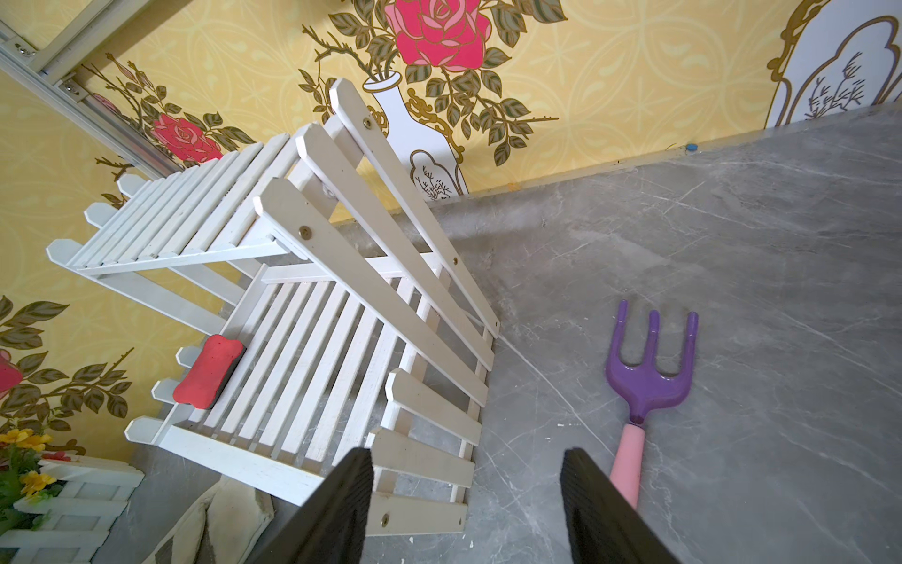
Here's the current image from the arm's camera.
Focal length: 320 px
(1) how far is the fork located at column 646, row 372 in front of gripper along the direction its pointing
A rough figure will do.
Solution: 0.18 m.
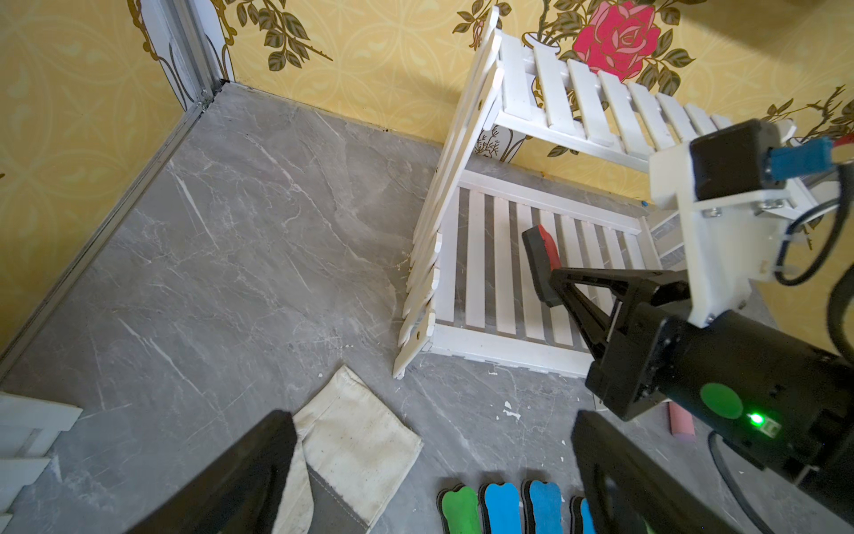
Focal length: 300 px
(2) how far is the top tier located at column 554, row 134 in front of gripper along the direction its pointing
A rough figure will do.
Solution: 0.15 m.
